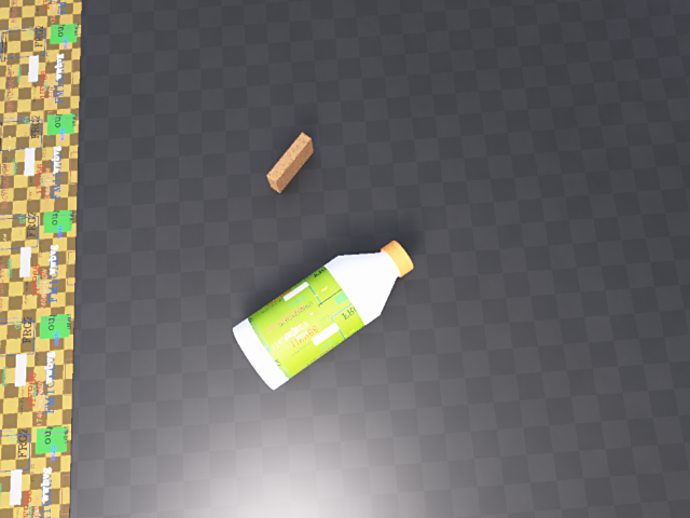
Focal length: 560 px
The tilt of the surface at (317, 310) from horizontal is 2°.
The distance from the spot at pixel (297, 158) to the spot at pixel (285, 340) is 17.1 centimeters.
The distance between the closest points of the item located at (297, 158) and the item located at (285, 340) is 8.9 centimeters.
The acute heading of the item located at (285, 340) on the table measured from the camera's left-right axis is 35°.
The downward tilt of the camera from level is 78°.
